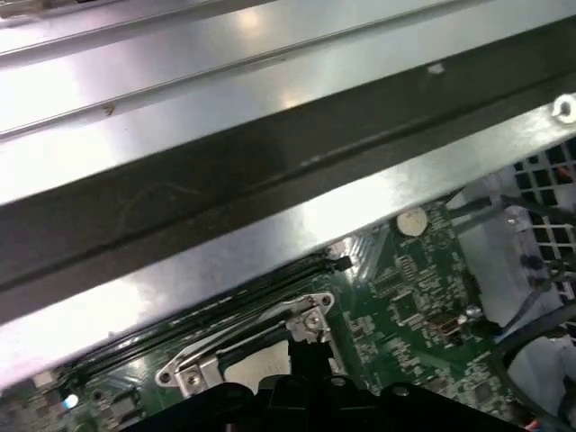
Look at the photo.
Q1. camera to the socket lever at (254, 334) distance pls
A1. 7.5 inches.

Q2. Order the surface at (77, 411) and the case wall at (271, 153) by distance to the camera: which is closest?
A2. The case wall at (271, 153).

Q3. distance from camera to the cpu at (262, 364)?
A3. 7.4 inches.

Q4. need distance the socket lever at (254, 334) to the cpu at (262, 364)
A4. 0.6 inches.

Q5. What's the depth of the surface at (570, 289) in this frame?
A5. 9.4 inches.

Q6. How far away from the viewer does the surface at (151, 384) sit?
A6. 7.2 inches.

